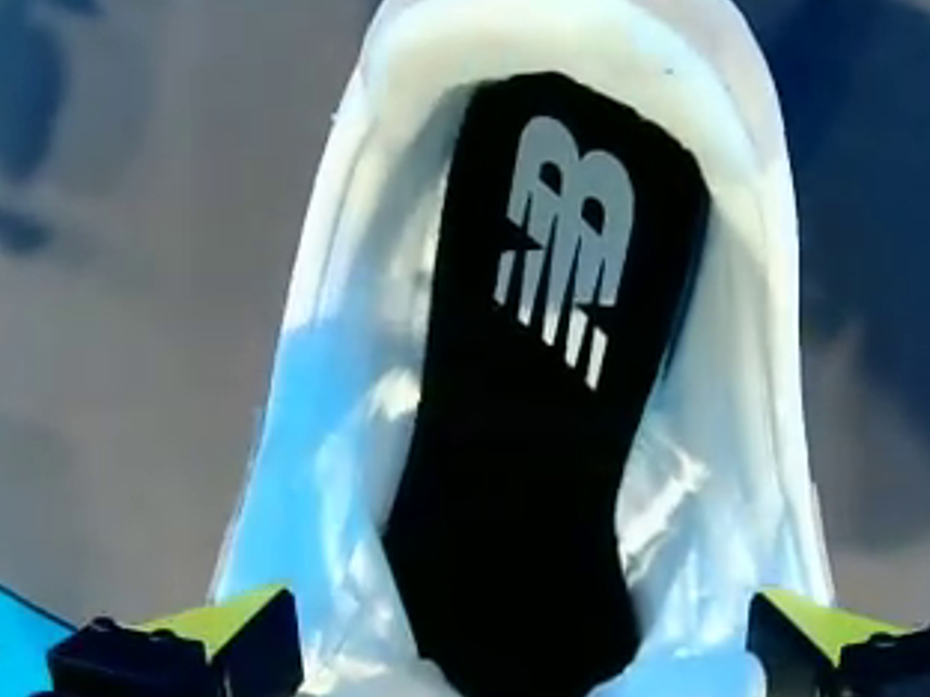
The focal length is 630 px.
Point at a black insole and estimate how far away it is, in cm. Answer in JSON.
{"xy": [532, 406], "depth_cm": 15.1}
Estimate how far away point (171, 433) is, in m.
0.222
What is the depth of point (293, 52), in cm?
17.0
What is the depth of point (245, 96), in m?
0.176
